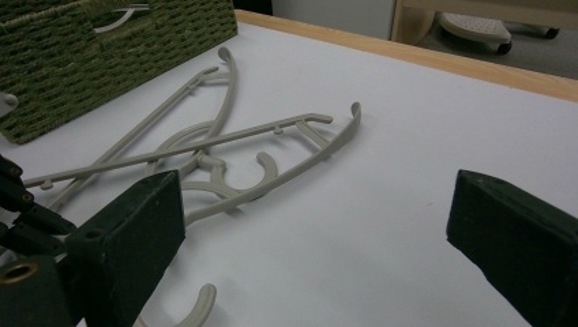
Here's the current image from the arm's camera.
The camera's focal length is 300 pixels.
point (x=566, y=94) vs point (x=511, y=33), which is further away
point (x=511, y=33)

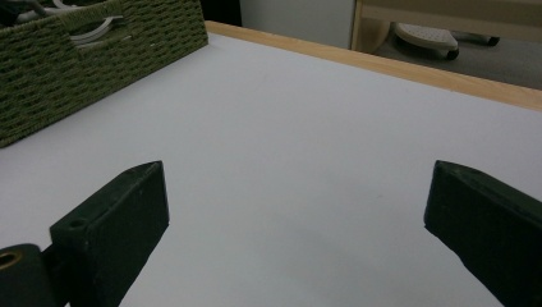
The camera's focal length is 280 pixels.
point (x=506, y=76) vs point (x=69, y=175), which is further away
point (x=506, y=76)

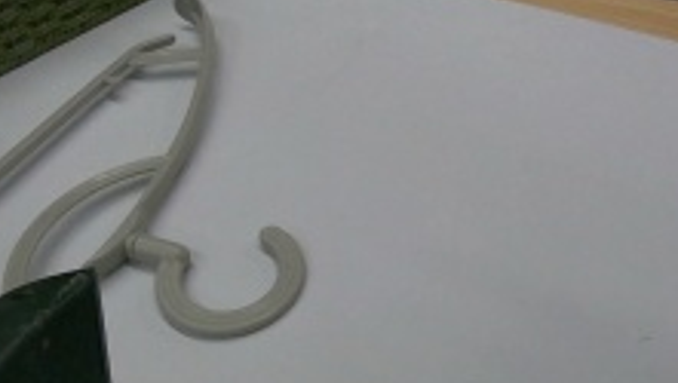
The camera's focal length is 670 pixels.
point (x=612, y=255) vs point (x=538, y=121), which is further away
point (x=538, y=121)

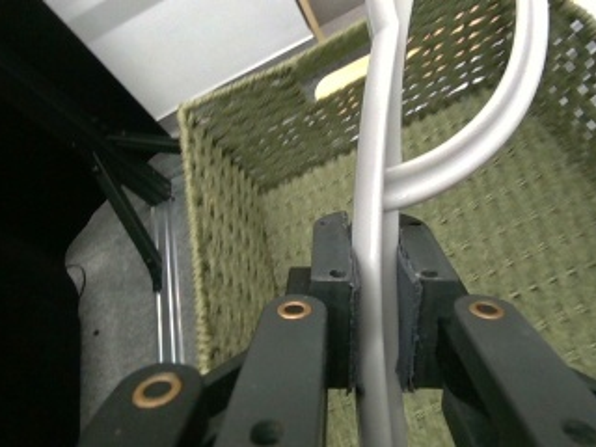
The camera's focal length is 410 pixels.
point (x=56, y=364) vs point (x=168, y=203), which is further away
point (x=168, y=203)

